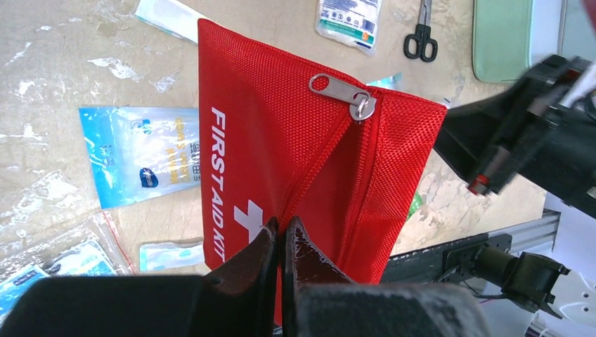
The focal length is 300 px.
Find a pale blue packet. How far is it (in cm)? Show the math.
Position in the image: (141, 140)
Opposite edges: (138, 107), (142, 200)
Apparent span = sqrt((142 - 138)^2 + (200 - 107)^2) = 93 px
Physical span ≈ 9.1 cm
Depth = focal length * physical span / apparent span = 300 * 9.1 / 93 = 29.4 cm
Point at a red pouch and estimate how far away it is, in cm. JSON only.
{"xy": [319, 166], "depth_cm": 11.8}
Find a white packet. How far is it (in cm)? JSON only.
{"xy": [346, 17], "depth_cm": 35.2}
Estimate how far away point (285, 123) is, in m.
0.125
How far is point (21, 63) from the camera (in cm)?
24.4
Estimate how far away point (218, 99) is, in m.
0.156
